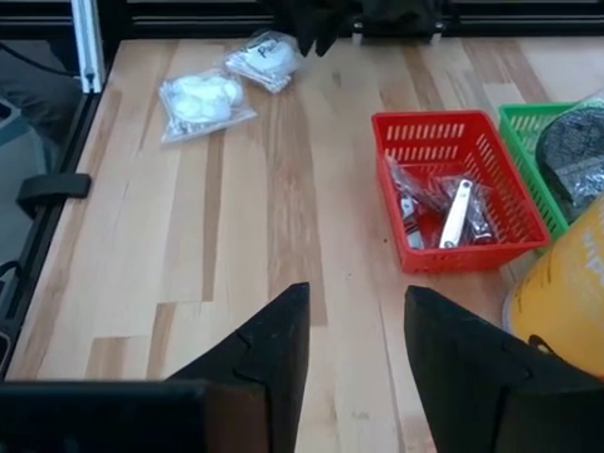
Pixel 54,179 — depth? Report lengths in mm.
~386 mm

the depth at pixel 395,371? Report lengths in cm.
~29.7 cm

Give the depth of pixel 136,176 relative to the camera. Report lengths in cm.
~40.2 cm

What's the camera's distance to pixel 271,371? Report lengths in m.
~0.061 m

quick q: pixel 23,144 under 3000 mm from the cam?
yes

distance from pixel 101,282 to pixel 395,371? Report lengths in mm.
~243 mm

